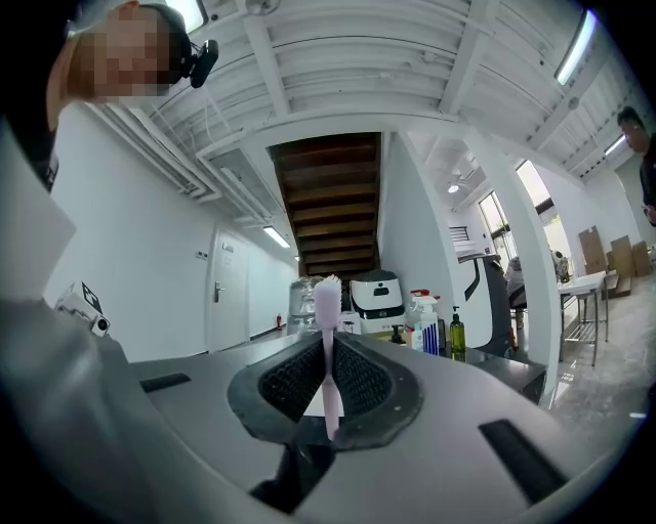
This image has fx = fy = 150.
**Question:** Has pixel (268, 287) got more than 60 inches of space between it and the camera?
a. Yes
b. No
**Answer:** a.

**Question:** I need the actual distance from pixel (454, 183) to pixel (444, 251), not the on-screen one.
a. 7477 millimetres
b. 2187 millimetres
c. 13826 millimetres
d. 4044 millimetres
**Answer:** a.

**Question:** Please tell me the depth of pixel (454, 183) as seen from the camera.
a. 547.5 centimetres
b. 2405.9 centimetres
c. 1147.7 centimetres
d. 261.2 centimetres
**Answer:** a.

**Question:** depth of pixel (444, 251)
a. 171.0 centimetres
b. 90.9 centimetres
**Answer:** b.

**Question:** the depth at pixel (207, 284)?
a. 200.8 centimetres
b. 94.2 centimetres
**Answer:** a.

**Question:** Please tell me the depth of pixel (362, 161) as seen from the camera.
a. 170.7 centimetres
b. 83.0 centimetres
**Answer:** a.

